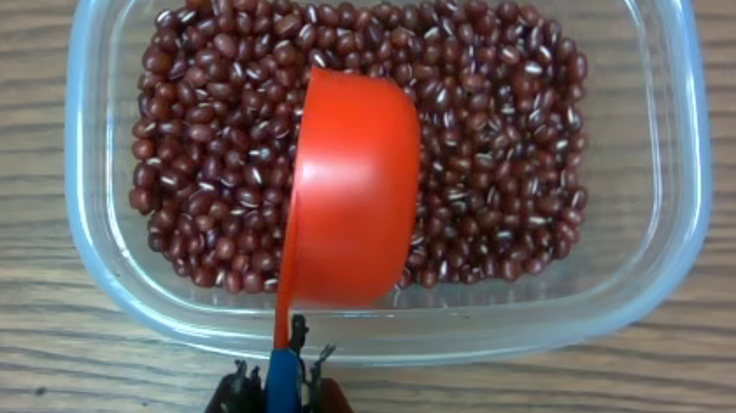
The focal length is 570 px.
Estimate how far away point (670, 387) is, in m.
0.203
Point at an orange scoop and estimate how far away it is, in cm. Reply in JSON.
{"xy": [351, 217], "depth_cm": 12.8}
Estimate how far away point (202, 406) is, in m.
0.205
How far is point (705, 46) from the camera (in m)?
0.217
